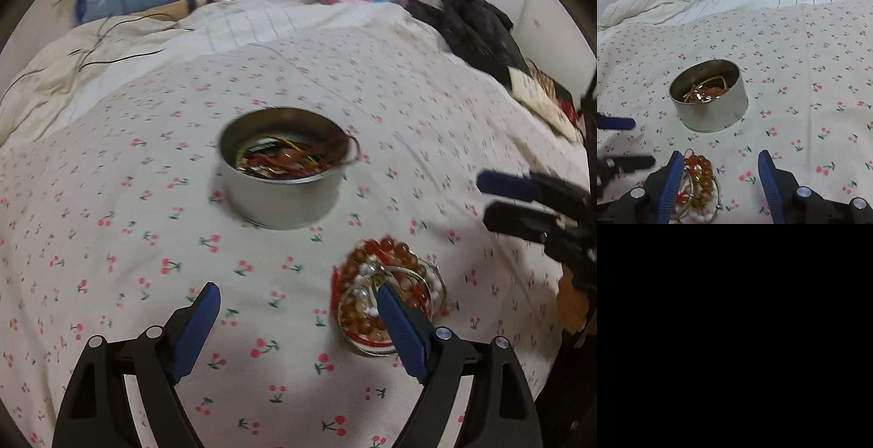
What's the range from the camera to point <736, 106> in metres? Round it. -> 0.23
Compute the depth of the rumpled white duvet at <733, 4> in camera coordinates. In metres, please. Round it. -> 0.56
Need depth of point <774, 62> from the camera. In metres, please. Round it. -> 0.30
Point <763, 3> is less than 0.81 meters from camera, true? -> yes
